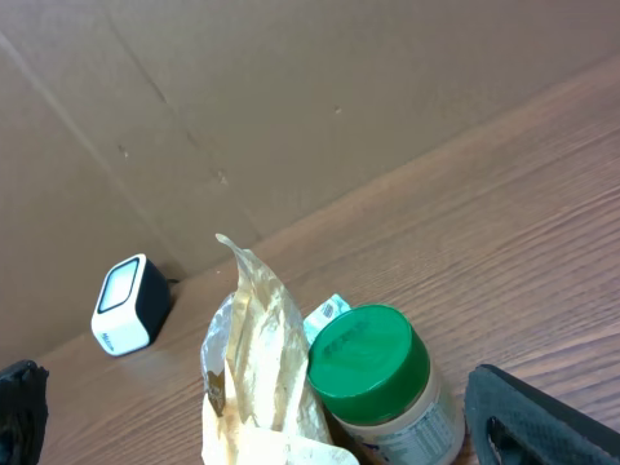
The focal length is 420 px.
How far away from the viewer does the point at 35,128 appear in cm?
57.8

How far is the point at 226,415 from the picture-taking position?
0.214 meters

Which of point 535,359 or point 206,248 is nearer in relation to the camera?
point 535,359

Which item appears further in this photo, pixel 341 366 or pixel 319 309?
pixel 319 309

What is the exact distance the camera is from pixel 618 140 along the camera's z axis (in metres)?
0.416

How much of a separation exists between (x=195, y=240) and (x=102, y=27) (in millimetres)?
331

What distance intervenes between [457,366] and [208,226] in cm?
45.6

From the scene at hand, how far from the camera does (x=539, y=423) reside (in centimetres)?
7.6

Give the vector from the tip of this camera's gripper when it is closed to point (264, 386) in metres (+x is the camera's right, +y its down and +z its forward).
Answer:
(-0.015, 0.050, 0.134)

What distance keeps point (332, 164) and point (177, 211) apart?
9.91 inches

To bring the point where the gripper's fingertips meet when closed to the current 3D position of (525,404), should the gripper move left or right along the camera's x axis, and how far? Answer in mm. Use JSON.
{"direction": "right", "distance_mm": 49}

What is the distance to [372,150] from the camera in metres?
0.603

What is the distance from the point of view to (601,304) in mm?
288

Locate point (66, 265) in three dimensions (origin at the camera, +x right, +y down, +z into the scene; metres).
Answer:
(-0.431, 0.059, 0.699)

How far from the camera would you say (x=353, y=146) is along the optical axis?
23.60 inches

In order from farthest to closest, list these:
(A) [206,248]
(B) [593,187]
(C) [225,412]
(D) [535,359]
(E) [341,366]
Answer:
(A) [206,248], (B) [593,187], (D) [535,359], (E) [341,366], (C) [225,412]

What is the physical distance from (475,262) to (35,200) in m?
0.648

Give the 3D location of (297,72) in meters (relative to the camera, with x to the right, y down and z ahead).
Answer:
(-0.017, -0.210, 0.551)

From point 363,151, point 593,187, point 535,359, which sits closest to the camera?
point 535,359

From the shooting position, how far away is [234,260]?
0.656m

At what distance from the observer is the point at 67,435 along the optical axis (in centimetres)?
47.9

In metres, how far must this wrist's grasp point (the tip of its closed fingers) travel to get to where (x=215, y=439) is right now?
0.139

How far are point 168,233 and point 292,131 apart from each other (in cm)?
26.2

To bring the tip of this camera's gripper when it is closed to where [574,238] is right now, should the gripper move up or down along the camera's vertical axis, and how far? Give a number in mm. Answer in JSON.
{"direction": "up", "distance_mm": 30}

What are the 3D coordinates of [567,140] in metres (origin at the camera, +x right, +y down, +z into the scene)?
(0.263, -0.095, 0.457)

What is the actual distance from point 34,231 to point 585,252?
74.9 cm

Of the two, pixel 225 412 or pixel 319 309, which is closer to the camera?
pixel 225 412
